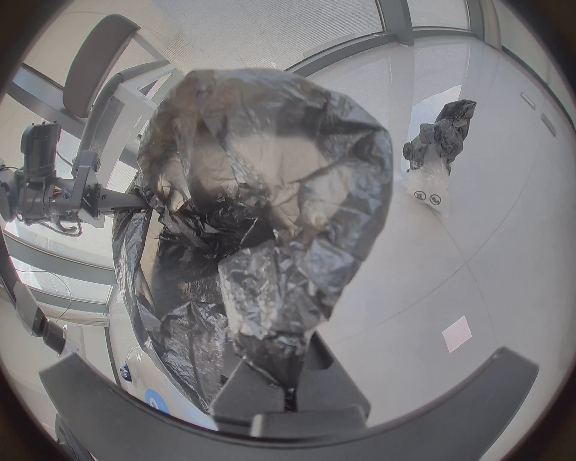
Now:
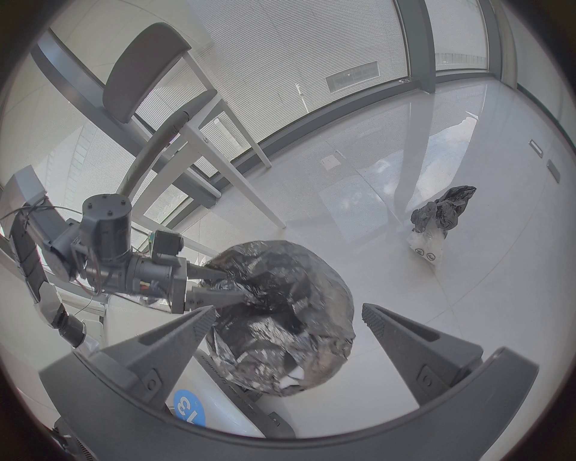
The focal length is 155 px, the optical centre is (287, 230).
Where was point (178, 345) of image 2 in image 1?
on the gripper
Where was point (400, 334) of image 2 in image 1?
on the gripper
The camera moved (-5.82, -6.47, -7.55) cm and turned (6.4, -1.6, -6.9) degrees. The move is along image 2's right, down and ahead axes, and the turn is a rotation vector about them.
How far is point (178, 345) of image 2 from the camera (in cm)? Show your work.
In image 1: it moves with the camera, so can't triangulate
Estimated depth ≈ 5.2 cm
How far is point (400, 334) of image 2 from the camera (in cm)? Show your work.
In image 1: it moves with the camera, so can't triangulate
Estimated depth ≈ 5.2 cm
